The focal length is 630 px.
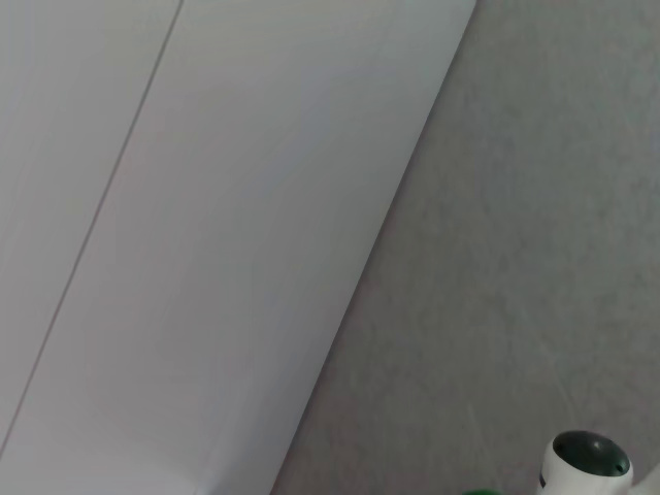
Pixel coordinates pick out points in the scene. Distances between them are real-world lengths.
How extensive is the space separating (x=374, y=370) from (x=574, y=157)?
507 mm

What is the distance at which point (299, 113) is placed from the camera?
63.5 cm

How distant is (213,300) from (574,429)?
27.83 inches

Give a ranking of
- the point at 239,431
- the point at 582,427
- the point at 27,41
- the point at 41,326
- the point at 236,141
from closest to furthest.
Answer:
the point at 27,41 < the point at 41,326 < the point at 236,141 < the point at 239,431 < the point at 582,427

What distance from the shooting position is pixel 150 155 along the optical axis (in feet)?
1.451

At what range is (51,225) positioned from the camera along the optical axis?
15.04 inches

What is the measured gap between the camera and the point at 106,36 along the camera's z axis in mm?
362

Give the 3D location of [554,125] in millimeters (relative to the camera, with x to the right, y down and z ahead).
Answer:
(384, -208, 1052)

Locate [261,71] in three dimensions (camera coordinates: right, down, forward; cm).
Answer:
(-5.2, -15.1, 53.4)

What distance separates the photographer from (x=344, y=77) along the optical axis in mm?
703

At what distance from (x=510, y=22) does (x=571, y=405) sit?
0.650 m

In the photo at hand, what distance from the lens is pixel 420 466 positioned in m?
1.134

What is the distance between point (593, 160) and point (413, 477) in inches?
24.88

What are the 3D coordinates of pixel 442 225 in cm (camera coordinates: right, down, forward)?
(21.2, -4.4, 111.5)

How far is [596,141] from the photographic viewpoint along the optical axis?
103.0cm

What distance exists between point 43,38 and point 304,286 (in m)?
0.584

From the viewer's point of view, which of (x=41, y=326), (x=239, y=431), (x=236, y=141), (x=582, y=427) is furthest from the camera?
(x=582, y=427)

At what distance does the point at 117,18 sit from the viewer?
1.196 feet

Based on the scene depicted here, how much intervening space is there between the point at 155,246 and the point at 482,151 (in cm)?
74.1

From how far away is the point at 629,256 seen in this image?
101.6 cm

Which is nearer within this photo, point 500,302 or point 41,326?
point 41,326

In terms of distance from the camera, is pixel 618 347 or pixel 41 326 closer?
pixel 41 326
